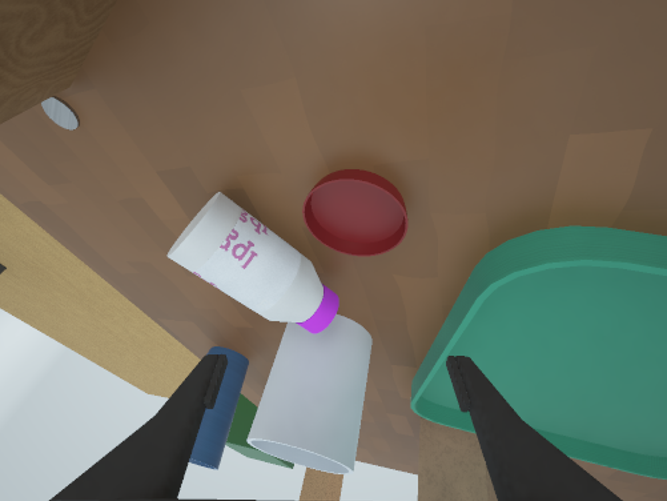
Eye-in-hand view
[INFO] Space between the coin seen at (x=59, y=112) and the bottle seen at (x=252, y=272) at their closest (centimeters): 7.5 centimetres
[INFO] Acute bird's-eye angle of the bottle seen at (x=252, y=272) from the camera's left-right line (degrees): 44°
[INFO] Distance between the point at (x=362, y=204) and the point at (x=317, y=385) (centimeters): 13.4 centimetres
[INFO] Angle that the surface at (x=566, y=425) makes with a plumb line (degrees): 90°
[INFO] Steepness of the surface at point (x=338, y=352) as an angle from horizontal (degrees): 90°
